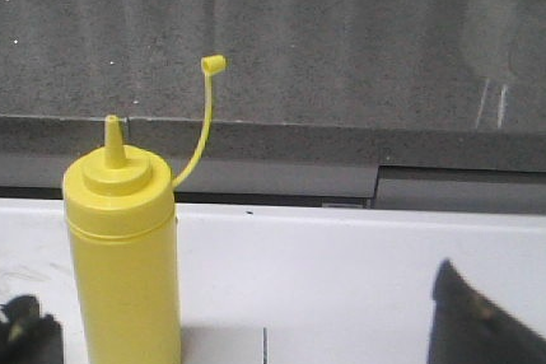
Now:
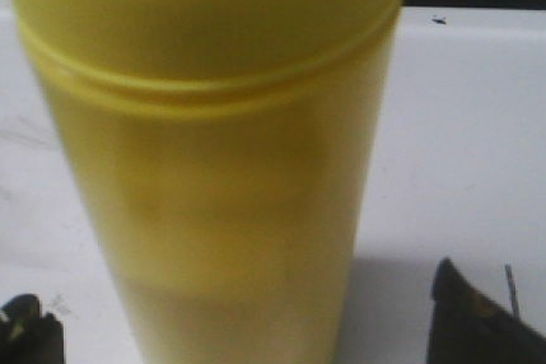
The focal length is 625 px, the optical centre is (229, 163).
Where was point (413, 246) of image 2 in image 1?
[222, 321]
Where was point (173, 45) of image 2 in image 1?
[112, 227]
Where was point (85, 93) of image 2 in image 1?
[87, 239]
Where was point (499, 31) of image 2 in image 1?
[279, 217]
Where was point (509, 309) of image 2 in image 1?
[263, 346]
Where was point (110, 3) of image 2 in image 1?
[97, 217]
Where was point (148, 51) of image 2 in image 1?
[106, 228]
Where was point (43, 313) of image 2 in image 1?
on the gripper
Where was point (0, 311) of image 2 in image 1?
on the gripper
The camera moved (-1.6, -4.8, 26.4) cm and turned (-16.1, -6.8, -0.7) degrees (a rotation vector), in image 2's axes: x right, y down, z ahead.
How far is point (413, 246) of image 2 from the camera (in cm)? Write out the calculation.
Match in image 1: (222, 321)
Lens distortion: small
Without the rotation = (222, 321) rotated by (16.1, 6.8, 0.7) degrees = (295, 143)
Parallax in x = 295 - 413 = -118 px
Pixels from centre = 295 - 229 = 66 px
Depth = (focal length * move right - pixels from centre * move ahead) / parallax = (625 * (-1.6) - 66 * 26.4) / (-118) = (-1000 - 1742.4) / (-118) = -2742.4 / (-118) = 23.2 cm
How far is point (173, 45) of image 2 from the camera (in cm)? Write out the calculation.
Match in image 1: (112, 227)
Lens distortion: small
Without the rotation = (112, 227) rotated by (16.1, 6.8, 0.7) degrees = (187, 49)
Parallax in x = 187 - 173 = 14 px
Pixels from centre = 187 - 229 = -42 px
Depth = (focal length * move right - pixels from centre * move ahead) / parallax = (625 * (-1.6) - (-42) * 26.4) / 14 = (-1000 - (-1108.8)) / 14 = 108.8 / 14 = 7.8 cm
